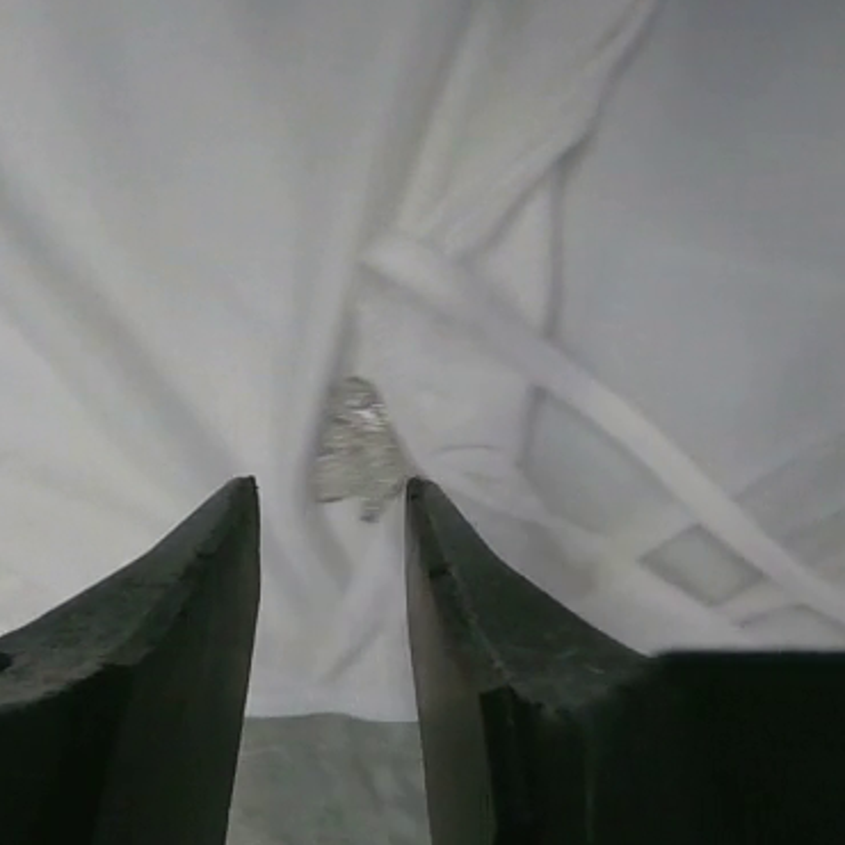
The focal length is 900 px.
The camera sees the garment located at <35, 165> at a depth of 19.9cm.
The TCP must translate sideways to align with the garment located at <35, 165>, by 6.8cm left.
